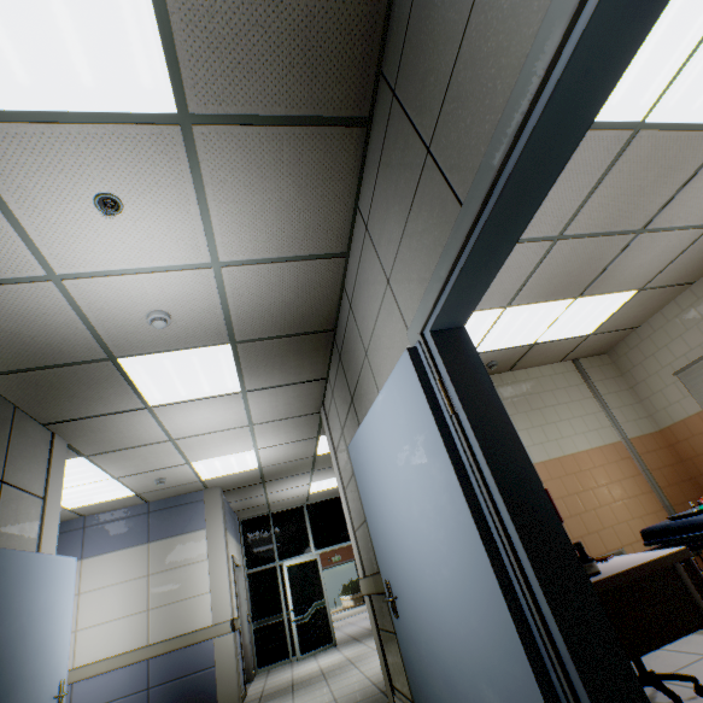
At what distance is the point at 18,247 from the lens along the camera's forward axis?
7.64 feet

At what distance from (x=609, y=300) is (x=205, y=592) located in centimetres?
749

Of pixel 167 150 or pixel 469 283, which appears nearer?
pixel 469 283

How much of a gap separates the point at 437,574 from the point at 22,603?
11.0 feet

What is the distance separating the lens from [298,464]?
7404 mm

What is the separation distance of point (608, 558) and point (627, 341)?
5.32 m

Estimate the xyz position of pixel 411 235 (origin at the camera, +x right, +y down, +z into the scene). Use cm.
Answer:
(31, -58, 195)

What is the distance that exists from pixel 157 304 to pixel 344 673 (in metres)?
6.13

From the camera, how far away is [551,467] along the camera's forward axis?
5.32 m

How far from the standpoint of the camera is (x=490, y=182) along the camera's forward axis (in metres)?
1.27

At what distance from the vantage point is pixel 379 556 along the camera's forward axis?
2.64 meters

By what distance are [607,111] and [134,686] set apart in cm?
865

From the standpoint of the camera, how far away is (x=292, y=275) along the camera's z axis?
122 inches

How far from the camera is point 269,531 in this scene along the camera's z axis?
9974 millimetres

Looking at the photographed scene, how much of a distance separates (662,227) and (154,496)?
811 cm

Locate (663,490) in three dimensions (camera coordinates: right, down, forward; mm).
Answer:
(4438, 1971, 5354)

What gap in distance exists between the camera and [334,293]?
11.2 feet

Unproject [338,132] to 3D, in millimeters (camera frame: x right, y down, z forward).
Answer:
(-74, -1250, 2224)

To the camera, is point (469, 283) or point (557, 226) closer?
point (469, 283)

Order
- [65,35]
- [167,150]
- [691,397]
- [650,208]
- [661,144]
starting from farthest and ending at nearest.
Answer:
[691,397], [650,208], [661,144], [167,150], [65,35]

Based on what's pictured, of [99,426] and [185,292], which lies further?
[99,426]

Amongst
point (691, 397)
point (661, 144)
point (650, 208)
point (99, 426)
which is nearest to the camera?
point (661, 144)

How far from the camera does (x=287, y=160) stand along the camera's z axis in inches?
90.2
